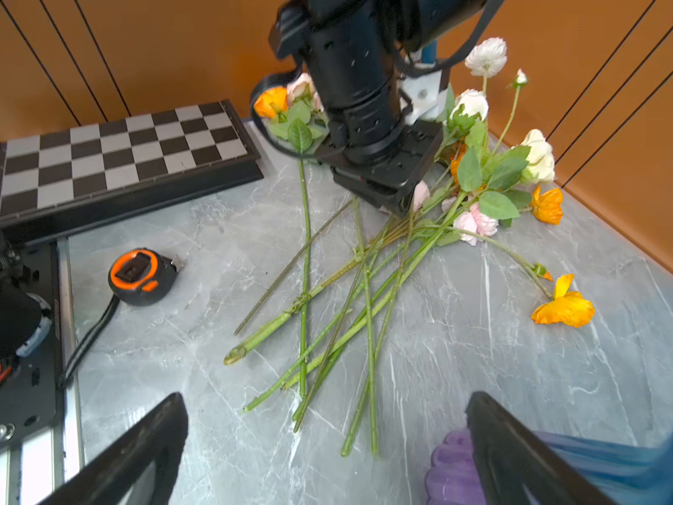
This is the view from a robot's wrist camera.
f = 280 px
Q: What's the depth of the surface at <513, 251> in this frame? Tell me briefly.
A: 16.2 in from the camera.
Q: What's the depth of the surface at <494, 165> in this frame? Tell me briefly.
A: 15.2 in from the camera.
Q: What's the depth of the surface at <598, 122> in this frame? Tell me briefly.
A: 18.1 in from the camera.
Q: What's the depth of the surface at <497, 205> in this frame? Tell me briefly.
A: 14.6 in from the camera.
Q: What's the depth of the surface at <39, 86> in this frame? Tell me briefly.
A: 15.0 in from the camera.
